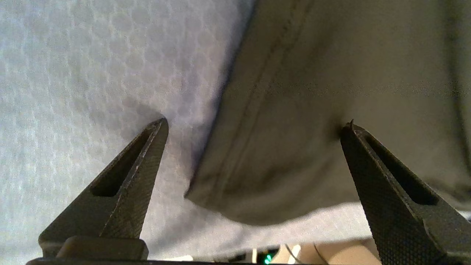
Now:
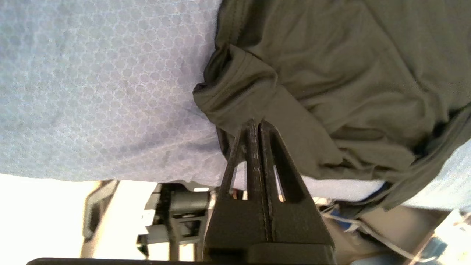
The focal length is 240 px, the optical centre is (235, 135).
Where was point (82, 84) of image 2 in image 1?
[65, 193]
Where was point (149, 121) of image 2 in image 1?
[167, 214]
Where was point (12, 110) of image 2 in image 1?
out of view
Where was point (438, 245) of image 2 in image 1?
out of view
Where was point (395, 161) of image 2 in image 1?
out of view
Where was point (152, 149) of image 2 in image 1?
[177, 245]
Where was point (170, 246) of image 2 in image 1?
out of view
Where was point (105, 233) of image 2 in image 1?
out of view
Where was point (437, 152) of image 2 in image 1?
out of view
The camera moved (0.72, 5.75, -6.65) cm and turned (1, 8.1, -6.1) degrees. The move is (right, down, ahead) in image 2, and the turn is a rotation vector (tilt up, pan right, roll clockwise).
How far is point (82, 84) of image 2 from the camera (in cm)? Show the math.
Match in image 1: (65, 193)
Lens distortion: small
Without the rotation = (65, 193) rotated by (-1, -8.1, 6.1) degrees = (1, 182)
Parallax in y = 182 − 84 = 98 px
Pixels from centre = 182 − 135 = 47 px
Depth = (focal length × move down − pixels from centre × move ahead) ÷ parallax = (240 × 5.75 − 47 × (-6.65)) ÷ 98 = (1380 − (-312.55)) ÷ 98 = 1692.55 ÷ 98 = 17.3 cm
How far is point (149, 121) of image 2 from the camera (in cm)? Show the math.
Match in image 1: (167, 214)
Lens distortion: small
Without the rotation = (167, 214) rotated by (-1, -8.1, 6.1) degrees = (119, 213)
Parallax in y = 213 − 121 = 92 px
Pixels from centre = 213 − 135 = 78 px
Depth = (focal length × move down − pixels from centre × move ahead) ÷ parallax = (240 × 5.75 − 78 × (-6.65)) ÷ 92 = (1380 − (-518.7)) ÷ 92 = 1898.7 ÷ 92 = 20.6 cm
